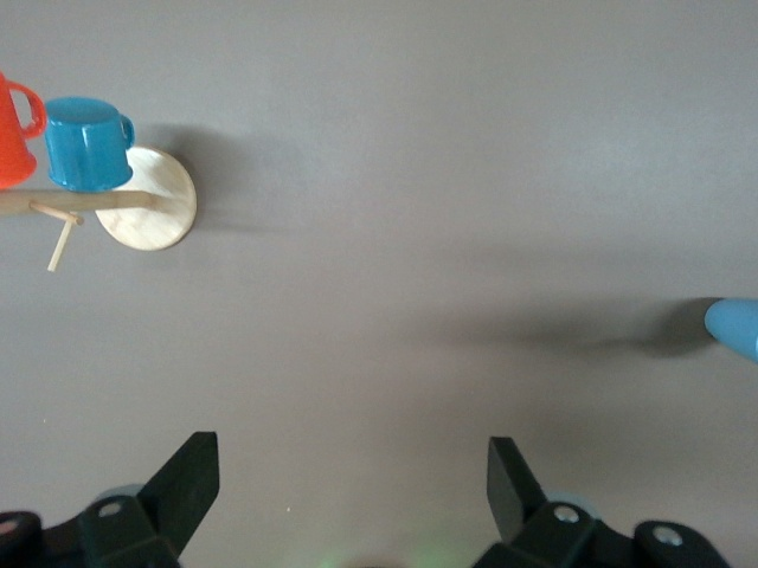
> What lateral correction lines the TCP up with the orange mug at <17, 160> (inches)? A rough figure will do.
10 to the left
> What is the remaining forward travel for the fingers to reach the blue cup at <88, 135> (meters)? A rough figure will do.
0.28
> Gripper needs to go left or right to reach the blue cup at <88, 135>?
left
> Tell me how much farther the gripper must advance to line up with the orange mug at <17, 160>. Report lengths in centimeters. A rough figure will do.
18
